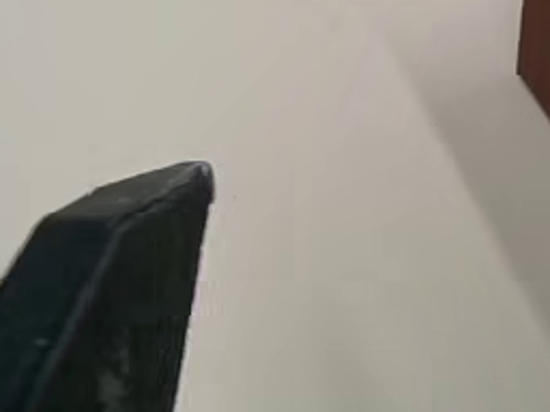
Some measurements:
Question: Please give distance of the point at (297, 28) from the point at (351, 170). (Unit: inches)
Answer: That's roughly 2.6 in.

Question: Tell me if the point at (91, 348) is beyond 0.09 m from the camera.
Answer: no

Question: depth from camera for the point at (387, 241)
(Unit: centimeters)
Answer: Approximately 22.3 cm.

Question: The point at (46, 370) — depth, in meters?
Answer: It's about 0.064 m away.

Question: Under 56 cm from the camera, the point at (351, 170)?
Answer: yes

